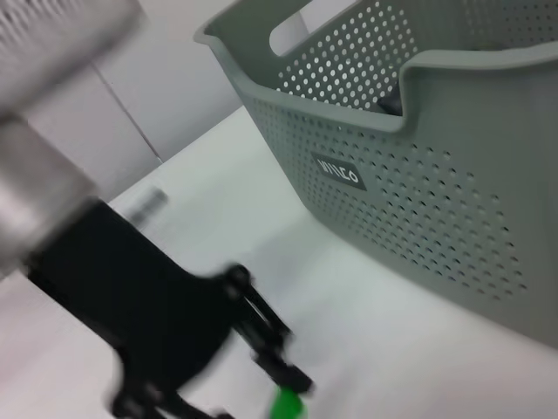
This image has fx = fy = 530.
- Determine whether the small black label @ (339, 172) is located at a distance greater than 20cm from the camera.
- yep
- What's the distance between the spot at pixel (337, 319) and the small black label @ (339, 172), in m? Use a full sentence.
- In the real scene, the spot at pixel (337, 319) and the small black label @ (339, 172) are separated by 0.114m, point to point.
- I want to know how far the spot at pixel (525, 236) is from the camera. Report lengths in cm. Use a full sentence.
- The camera is separated from the spot at pixel (525, 236) by 24.3cm.
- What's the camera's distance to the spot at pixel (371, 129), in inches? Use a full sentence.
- The spot at pixel (371, 129) has a depth from the camera of 10.4in.
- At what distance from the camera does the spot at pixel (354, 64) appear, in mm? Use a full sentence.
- The range from the camera to the spot at pixel (354, 64) is 535mm.
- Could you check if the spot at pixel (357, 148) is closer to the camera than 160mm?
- nope
